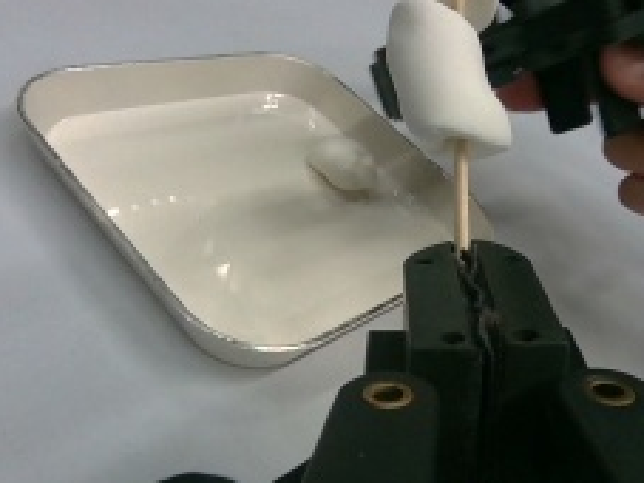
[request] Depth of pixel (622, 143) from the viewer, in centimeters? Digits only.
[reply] 21.6
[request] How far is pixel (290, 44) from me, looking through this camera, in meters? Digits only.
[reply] 0.373
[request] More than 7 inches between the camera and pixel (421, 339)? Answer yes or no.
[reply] no
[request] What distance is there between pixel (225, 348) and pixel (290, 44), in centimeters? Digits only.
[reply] 23.7
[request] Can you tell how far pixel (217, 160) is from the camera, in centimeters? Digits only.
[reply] 26.8
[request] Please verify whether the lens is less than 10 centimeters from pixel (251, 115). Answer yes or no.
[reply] no
